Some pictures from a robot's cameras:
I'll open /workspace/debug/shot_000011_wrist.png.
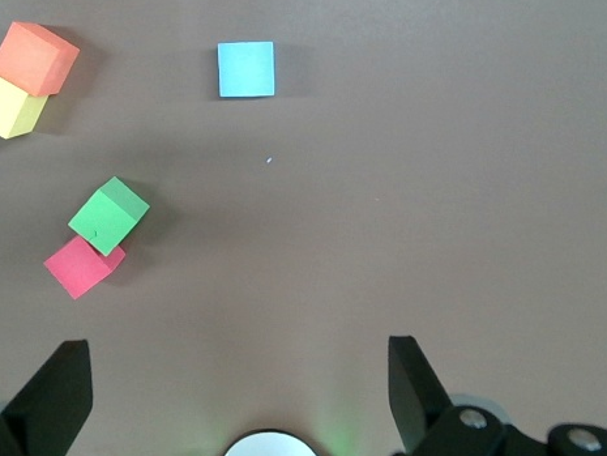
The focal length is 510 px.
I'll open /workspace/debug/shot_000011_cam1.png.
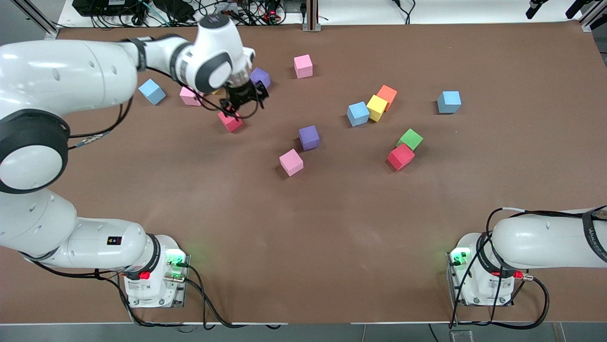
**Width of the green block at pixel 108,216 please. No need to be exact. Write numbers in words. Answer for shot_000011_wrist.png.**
eight centimetres

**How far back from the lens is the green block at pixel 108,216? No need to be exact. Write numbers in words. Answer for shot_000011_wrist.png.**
fifty-nine centimetres

